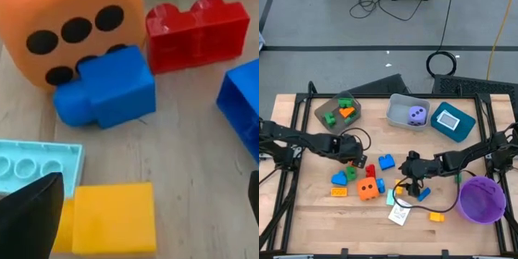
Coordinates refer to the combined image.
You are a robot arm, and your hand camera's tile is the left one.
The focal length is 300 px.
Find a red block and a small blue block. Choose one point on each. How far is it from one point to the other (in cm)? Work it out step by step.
Red block: pixel (196, 28), depth ≈ 18.2 cm
Small blue block: pixel (105, 89), depth ≈ 17.0 cm
Gap in the image plane ≈ 6.7 cm
Depth gap = 18.2 - 17.0 = 1.2 cm
Total distance = sqrt(gap in the image plane^2 + depth gap^2) = sqrt(6.7^2 + 1.2^2) = 6.8 cm
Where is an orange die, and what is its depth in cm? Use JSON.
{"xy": [60, 15], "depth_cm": 14.8}
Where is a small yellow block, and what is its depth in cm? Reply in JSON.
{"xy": [110, 220], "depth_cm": 13.7}
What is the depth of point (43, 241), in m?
0.087
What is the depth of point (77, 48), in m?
0.168
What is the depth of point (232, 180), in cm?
17.0
